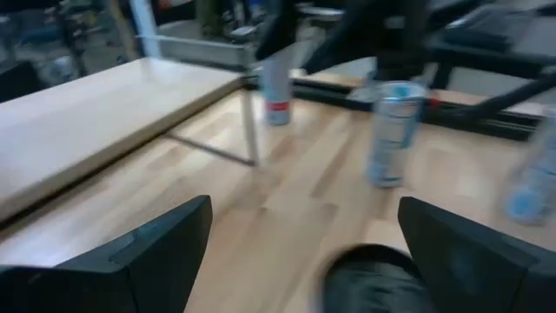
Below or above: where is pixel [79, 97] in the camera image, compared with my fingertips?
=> Above.
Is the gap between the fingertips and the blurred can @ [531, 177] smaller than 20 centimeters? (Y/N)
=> N.
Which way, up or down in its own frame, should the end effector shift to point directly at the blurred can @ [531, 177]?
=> Down.
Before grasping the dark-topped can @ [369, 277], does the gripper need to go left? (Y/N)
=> N.
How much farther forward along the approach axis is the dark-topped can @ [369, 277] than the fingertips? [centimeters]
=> Around 12.5 centimeters.
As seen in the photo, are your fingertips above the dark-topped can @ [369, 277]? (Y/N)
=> Y.
